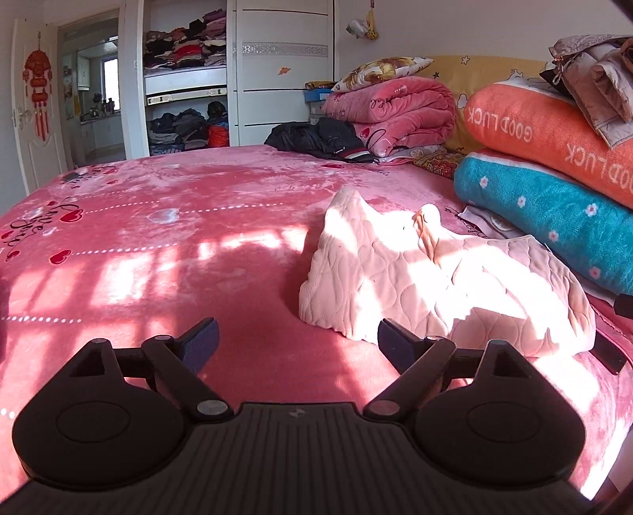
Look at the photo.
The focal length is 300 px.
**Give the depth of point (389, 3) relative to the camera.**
52.9 in

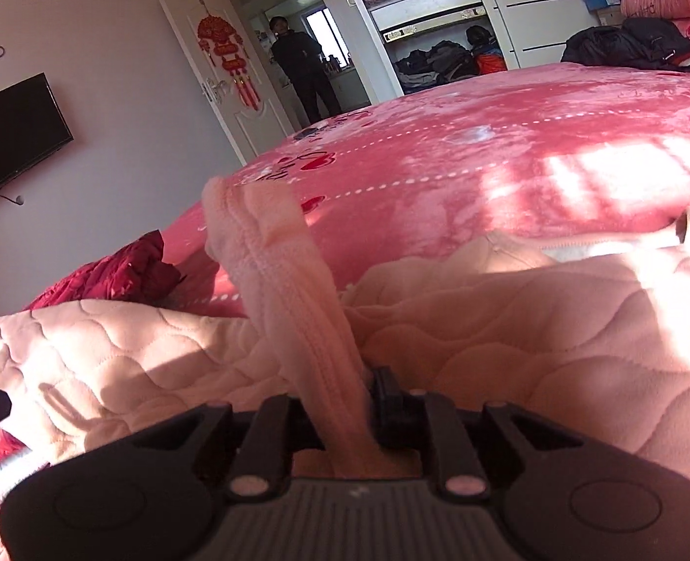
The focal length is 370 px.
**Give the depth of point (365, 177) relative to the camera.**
19.0 in

